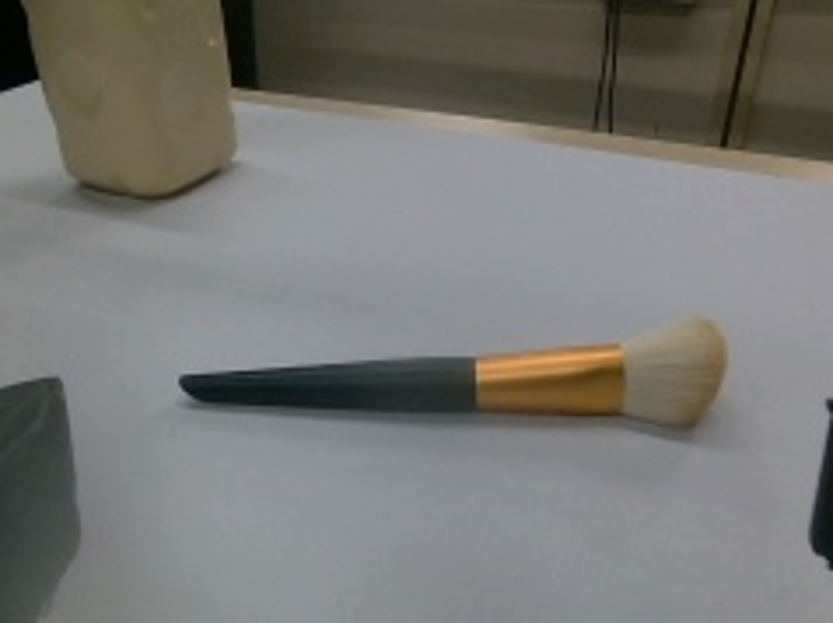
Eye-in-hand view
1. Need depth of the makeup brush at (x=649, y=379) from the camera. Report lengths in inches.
Its depth is about 9.1 in.
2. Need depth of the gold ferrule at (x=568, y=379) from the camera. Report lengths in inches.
Its depth is about 9.4 in.
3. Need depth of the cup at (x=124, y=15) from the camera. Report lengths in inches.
Its depth is about 14.2 in.
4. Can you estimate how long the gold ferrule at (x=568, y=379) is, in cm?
Around 4.5 cm, longest side.
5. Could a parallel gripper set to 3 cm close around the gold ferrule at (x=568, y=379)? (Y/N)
Y
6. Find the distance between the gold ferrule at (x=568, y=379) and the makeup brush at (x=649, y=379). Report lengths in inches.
Roughly 0.9 in in a straight line.
